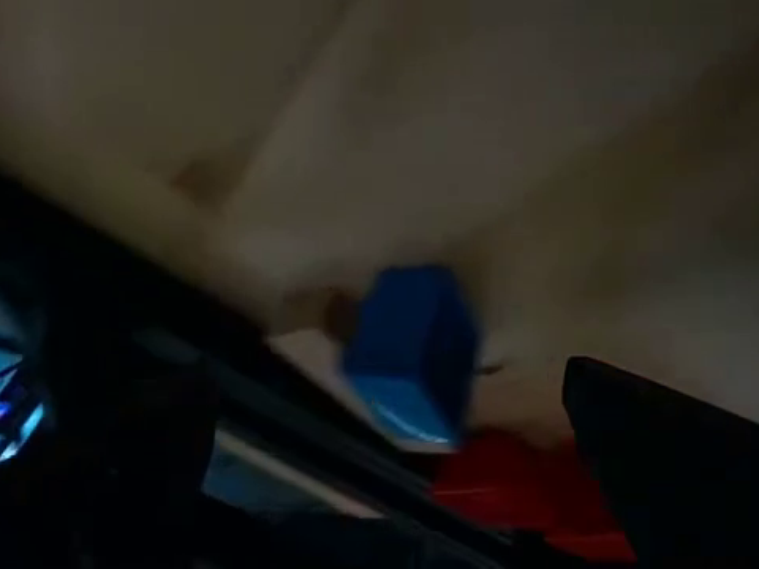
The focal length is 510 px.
<question>How far are you from the blue block? Measure from the fingertips.</question>
<answer>approximately 1.0 cm</answer>
